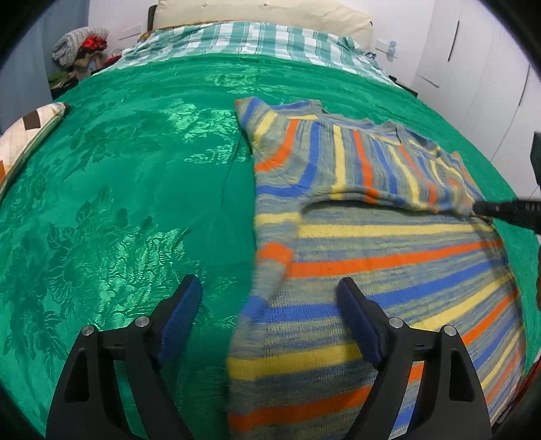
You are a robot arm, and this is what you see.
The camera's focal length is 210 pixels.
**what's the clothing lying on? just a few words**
on a bed

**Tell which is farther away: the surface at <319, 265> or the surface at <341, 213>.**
surface at <341, 213>

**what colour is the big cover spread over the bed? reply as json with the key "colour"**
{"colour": "green"}

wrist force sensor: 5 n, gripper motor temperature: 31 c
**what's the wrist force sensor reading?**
the wrist force sensor reads 5 n.

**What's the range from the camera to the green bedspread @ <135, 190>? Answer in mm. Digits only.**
139

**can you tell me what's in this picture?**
a striped piece of clothing is laid out on a bed, with dark gripper fingers in front of it and at the right edge.

